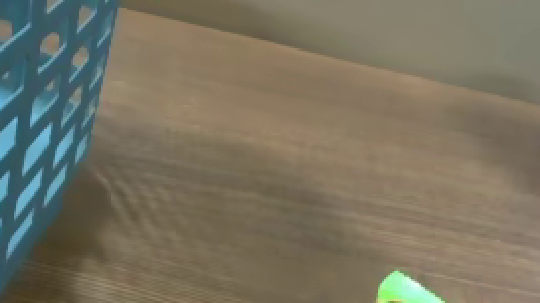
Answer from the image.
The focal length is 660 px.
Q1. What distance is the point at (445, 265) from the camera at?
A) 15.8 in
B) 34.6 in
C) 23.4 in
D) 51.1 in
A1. A

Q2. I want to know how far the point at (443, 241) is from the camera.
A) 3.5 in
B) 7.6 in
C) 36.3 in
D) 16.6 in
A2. D

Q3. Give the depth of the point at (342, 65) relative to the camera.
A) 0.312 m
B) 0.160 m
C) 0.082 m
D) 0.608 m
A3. D

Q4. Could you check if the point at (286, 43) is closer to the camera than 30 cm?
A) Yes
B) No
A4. B

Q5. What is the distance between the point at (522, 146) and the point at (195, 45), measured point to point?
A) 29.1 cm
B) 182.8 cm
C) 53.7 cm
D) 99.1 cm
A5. A

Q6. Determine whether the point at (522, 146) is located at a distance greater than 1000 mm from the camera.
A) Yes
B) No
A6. B

